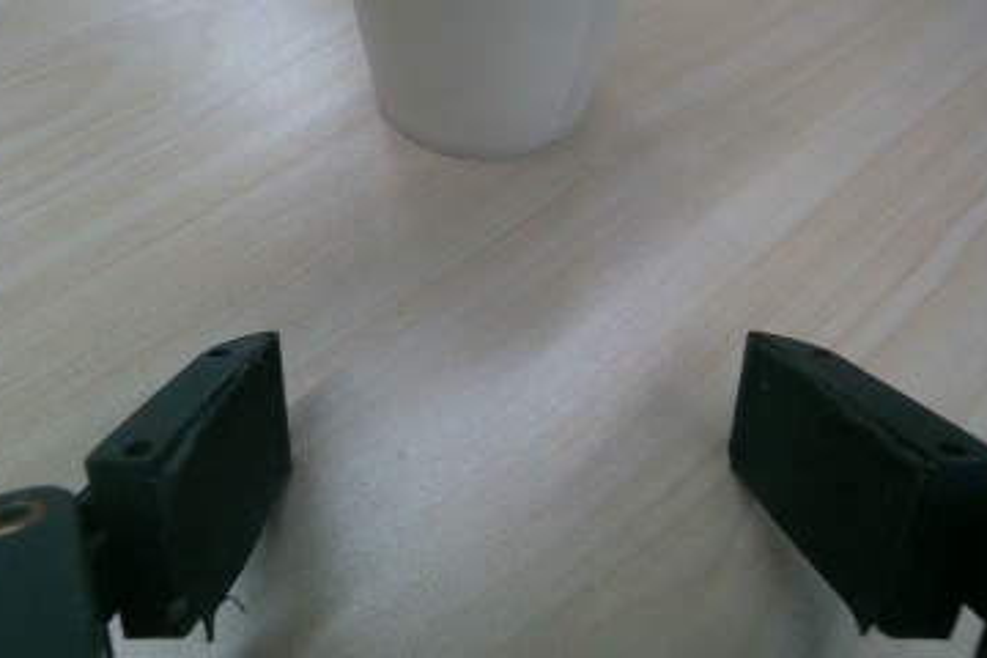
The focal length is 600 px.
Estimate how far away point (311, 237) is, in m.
0.133
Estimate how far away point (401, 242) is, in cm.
13.2
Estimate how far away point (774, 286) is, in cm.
12.8
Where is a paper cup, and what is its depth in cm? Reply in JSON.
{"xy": [486, 64], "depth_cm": 11.8}
